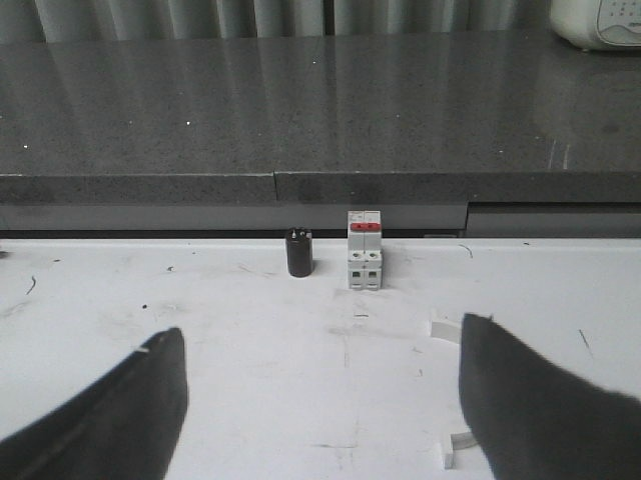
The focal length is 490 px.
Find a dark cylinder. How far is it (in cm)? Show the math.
Location: (296, 237)
Endpoints: (298, 227), (298, 276)
Size in pixels = 276 - 227 = 49 px
Real size ≈ 5.7 cm
Depth = focal length × real size / size in pixels = 490 × 5.7 / 49 = 57.0 cm
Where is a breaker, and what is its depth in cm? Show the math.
Location: (364, 224)
Endpoints: (365, 211), (365, 288)
Size in pixels = 288 - 211 = 77 px
Real size ≈ 8.4 cm
Depth = focal length × real size / size in pixels = 490 × 8.4 / 77 = 53.5 cm
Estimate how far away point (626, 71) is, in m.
0.79
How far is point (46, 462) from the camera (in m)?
0.07
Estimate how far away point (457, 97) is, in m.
0.73
